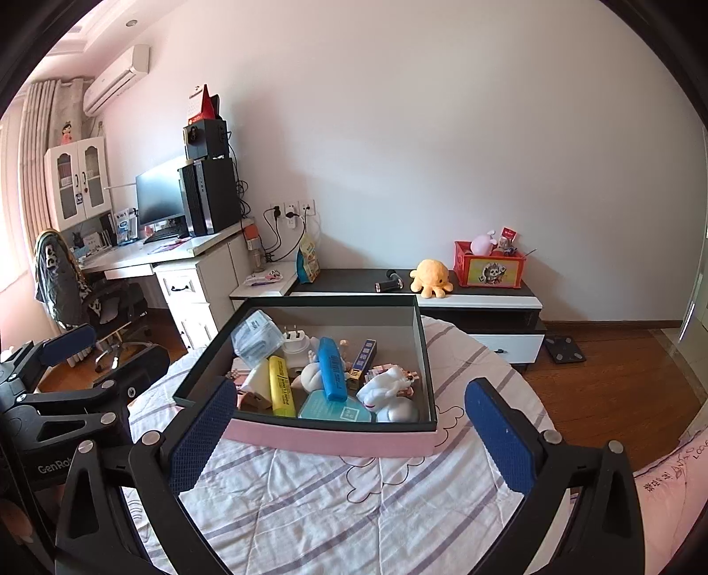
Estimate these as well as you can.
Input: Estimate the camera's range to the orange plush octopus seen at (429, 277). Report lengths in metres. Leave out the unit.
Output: 1.133
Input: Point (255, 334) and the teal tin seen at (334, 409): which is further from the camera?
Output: point (255, 334)
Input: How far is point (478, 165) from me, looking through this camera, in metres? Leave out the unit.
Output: 1.116
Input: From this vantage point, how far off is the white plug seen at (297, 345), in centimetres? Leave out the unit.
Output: 32.9
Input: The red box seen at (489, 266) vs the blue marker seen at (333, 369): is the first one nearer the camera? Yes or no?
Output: no
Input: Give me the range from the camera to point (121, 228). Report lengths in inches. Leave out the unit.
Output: 61.7
